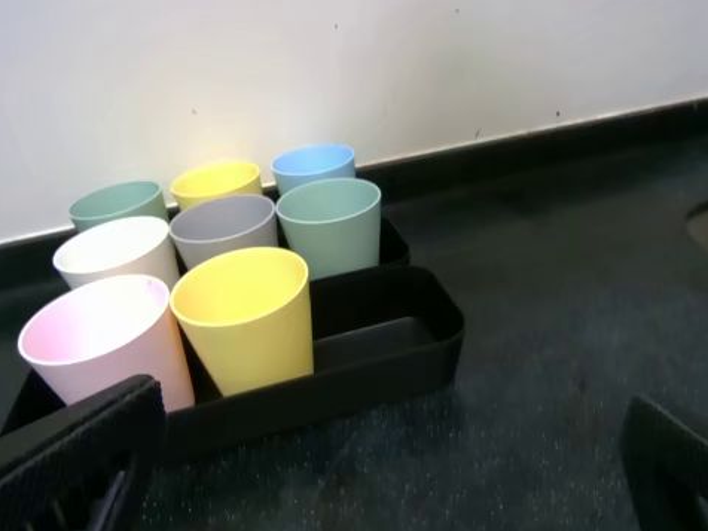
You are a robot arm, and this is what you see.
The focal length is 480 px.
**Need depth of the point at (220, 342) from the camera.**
Depth: 24.2 centimetres.

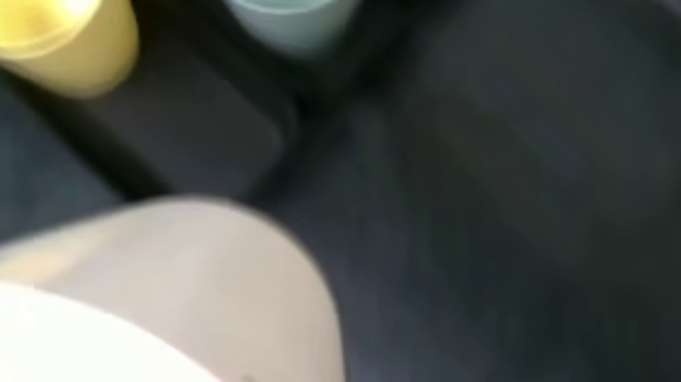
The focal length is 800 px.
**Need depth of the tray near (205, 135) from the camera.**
Depth: 39.9 centimetres.

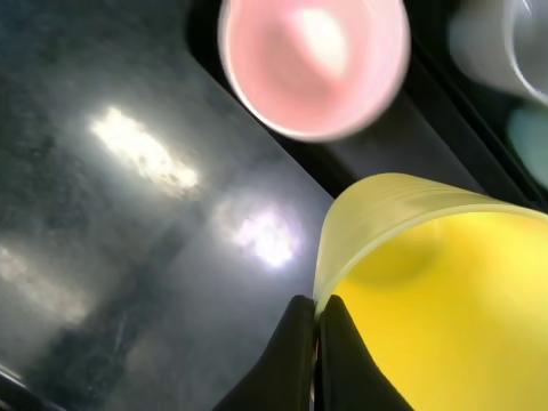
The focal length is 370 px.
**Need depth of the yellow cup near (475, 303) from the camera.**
Depth: 12.9 centimetres.

